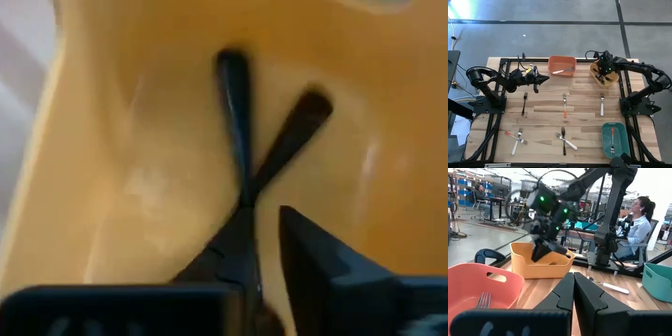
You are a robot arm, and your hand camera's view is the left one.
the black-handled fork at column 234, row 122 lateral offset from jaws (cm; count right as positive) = -1.2
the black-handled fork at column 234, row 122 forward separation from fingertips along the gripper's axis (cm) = 4.1
